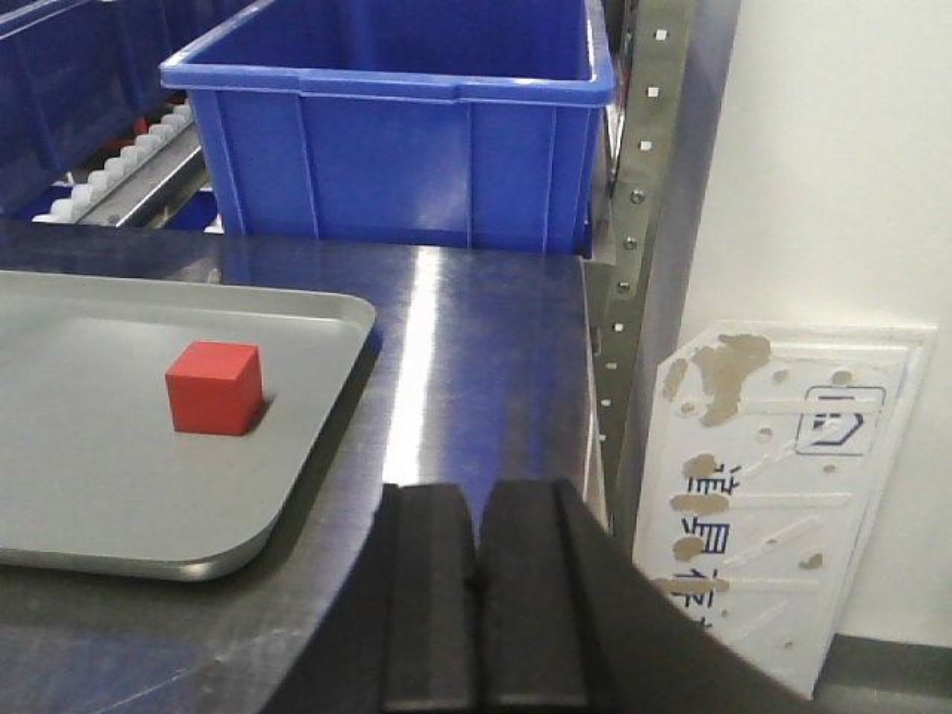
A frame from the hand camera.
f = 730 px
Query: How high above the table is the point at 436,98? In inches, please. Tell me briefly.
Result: Measured up from the table, the point at 436,98 is at 4.8 in.
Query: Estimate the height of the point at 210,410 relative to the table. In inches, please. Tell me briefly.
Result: Relative to the table, the height of the point at 210,410 is 0.9 in.
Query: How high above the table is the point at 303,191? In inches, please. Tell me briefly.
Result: Measured up from the table, the point at 303,191 is at 1.4 in.
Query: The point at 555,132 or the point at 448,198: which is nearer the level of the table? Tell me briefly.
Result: Of the point at 555,132 and the point at 448,198, the point at 448,198 is lower.
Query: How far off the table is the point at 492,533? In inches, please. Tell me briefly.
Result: Relative to the table, the height of the point at 492,533 is 6.8 in.
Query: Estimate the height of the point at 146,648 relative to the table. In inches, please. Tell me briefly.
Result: The point at 146,648 is 0.0 in above the table.
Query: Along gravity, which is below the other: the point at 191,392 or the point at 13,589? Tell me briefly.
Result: The one that's lower is the point at 13,589.
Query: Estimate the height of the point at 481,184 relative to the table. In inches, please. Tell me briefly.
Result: Measured up from the table, the point at 481,184 is at 2.0 in.
